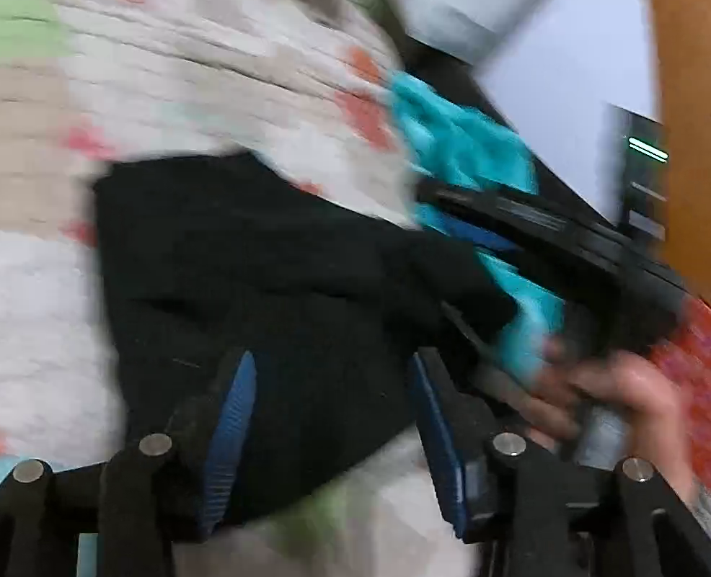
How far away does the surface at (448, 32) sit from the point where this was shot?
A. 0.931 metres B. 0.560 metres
B

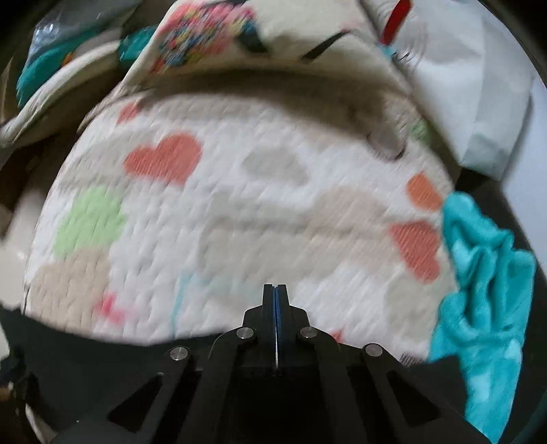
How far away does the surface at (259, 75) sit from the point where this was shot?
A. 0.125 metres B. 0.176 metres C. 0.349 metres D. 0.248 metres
D

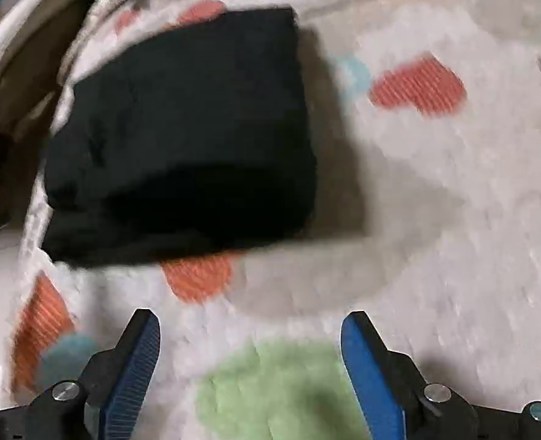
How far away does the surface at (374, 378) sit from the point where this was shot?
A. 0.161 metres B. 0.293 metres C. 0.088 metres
C

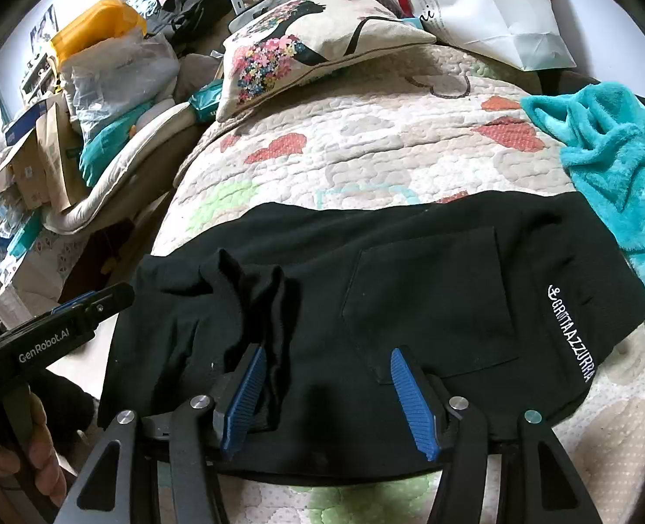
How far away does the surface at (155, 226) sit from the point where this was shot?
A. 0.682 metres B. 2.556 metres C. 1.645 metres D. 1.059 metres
D

